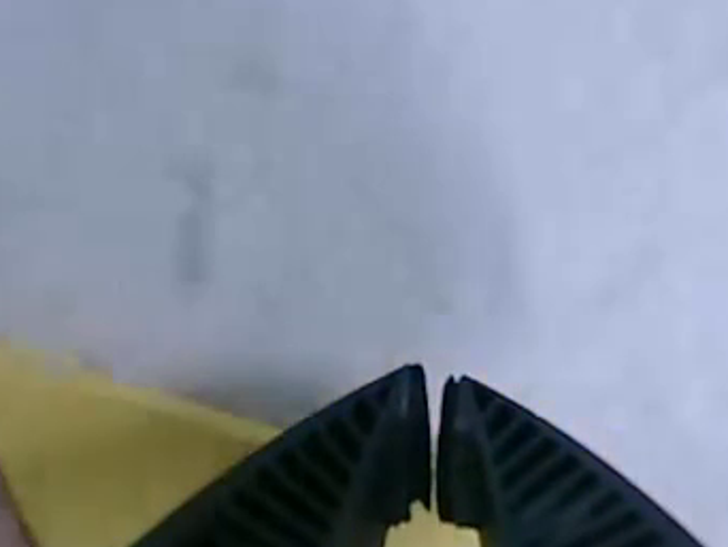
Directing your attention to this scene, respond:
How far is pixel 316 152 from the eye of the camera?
15.5 centimetres

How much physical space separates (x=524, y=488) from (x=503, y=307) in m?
0.058

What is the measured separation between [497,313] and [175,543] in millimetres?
75

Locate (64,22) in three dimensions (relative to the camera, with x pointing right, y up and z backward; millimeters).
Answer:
(-46, 39, -151)

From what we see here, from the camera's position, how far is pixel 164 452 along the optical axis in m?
0.152

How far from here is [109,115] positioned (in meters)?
0.152

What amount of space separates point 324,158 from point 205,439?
0.048 m

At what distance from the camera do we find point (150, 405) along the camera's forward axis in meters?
0.153

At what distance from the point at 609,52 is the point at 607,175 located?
21mm

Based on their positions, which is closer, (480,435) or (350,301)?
(480,435)

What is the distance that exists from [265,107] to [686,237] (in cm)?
7.3

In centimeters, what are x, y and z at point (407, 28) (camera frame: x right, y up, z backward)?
(0.7, 4.0, -15.5)

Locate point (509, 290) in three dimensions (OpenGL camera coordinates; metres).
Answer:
(0.024, -0.003, -0.158)

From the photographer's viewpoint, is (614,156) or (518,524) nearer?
(518,524)

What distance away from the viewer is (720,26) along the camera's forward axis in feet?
0.521

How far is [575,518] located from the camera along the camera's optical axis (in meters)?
0.097

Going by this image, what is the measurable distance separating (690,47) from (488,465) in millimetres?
88

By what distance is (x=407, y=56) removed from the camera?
0.155 m

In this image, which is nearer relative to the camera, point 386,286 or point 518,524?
point 518,524

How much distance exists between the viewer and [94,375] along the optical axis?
0.499 feet

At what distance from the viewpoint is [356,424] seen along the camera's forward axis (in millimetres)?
118
